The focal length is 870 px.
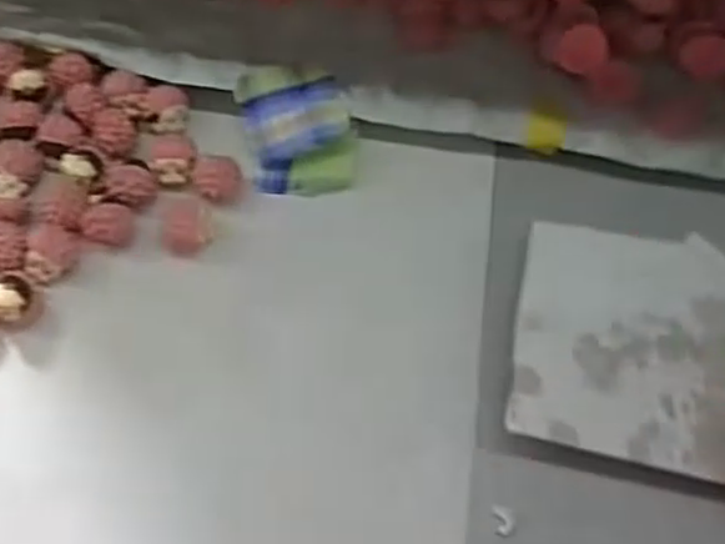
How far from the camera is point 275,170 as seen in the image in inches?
14.31

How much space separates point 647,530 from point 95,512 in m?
0.184

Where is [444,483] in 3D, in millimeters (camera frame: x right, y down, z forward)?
(26, 71, 310)

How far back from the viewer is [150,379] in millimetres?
317

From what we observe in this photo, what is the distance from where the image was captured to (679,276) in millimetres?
336

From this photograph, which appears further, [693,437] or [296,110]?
[296,110]

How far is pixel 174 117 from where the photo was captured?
1.179ft

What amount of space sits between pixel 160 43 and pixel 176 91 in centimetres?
3.0

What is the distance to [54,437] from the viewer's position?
30.7cm

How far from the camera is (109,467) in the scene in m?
0.305

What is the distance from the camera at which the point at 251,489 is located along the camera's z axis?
30.5 centimetres

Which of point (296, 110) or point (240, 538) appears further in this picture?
point (296, 110)

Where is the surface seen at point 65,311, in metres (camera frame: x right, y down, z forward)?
(-0.116, 0.015, 0.327)

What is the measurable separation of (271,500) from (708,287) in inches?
6.88

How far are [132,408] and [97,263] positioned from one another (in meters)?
0.061

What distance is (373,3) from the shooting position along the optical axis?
0.399 m

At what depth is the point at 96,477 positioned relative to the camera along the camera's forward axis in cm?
30.3

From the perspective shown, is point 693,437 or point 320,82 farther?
point 320,82

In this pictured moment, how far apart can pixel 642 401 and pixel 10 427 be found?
22.1cm

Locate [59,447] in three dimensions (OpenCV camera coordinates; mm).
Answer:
(-109, 63, 306)
